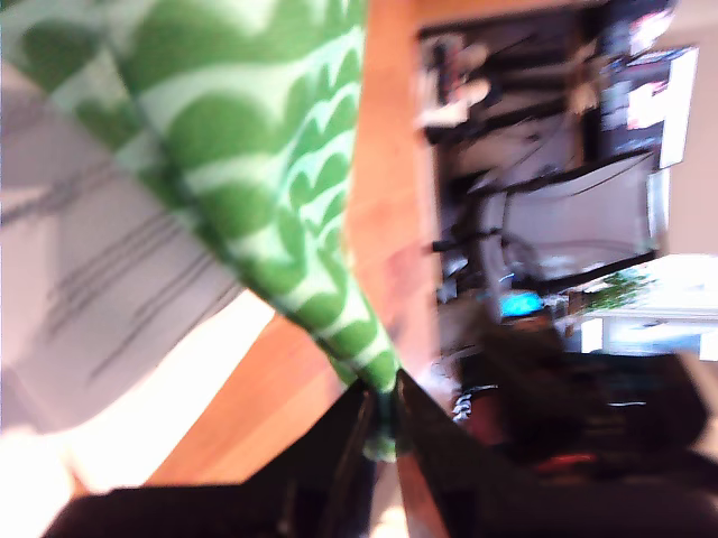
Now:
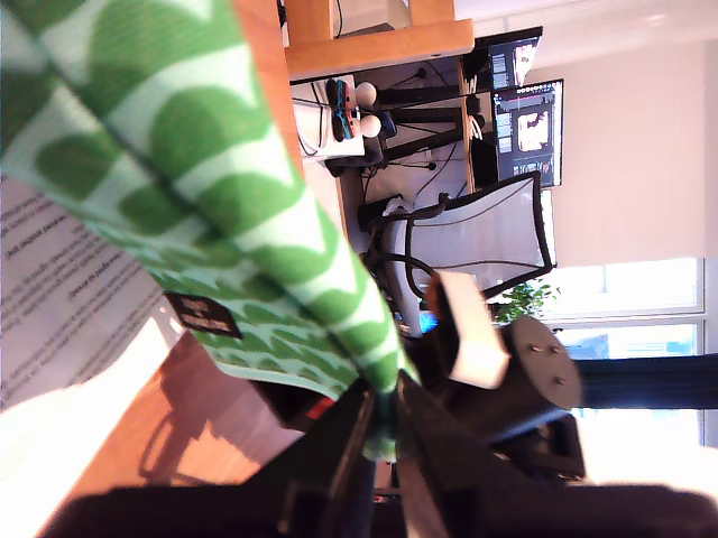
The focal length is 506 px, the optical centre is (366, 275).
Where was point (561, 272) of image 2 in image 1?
[667, 261]
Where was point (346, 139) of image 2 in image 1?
[449, 103]
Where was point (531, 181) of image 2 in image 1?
[645, 158]
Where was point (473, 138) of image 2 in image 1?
[587, 107]
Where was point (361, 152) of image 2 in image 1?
[464, 119]
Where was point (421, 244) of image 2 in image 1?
[518, 218]
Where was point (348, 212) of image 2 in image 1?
[441, 183]
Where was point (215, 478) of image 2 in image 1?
hidden
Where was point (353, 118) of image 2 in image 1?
[460, 81]
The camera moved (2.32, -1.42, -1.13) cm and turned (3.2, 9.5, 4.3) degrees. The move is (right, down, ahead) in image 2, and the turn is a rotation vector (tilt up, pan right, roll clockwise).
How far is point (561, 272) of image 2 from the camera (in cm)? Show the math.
Same point in image 1: (667, 261)
Lens distortion: small
Without the rotation = (667, 261) rotated by (-3.2, -9.5, -4.3) degrees = (562, 272)
Shift in x = 562 - 561 = 1 px, too small to triangulate
Depth by eye ~ 381.2 cm
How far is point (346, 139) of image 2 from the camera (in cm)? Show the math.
Same point in image 1: (449, 103)
Lens distortion: small
Without the rotation = (449, 103) rotated by (-3.2, -9.5, -4.3) degrees = (352, 133)
Shift in x = 352 - 346 = 6 px, too small to triangulate
Depth by eye ~ 172.7 cm
